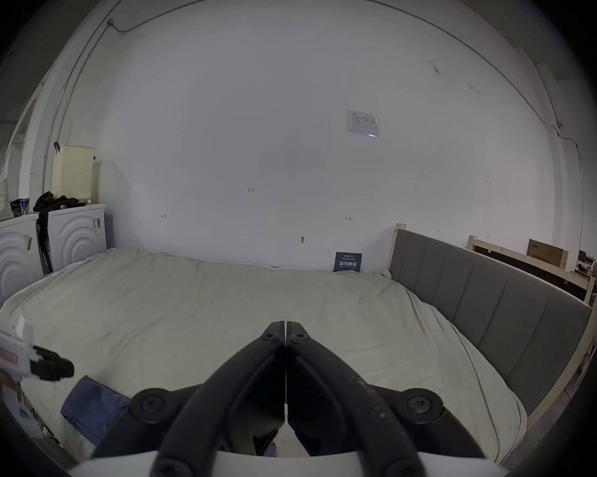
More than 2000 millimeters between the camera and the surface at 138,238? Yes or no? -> No.
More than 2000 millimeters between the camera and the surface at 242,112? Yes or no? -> No.
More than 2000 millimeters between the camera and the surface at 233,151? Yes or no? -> No.
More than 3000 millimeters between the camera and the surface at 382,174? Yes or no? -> No.
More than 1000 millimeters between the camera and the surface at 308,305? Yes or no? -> No.
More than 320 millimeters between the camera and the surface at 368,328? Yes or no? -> Yes.
